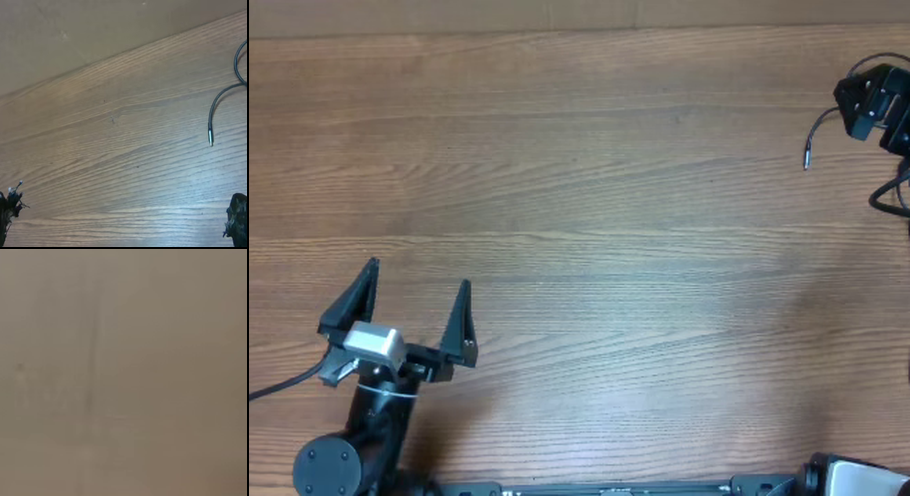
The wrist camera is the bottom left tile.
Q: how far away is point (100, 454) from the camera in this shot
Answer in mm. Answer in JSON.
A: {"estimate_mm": 728}
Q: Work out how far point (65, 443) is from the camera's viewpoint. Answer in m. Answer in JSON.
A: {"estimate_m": 0.700}
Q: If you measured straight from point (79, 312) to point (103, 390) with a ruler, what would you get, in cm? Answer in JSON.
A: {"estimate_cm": 11.0}
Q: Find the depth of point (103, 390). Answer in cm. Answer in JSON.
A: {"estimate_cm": 71.2}
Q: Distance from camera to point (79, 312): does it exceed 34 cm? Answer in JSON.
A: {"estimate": true}
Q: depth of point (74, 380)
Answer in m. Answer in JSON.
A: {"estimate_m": 0.690}
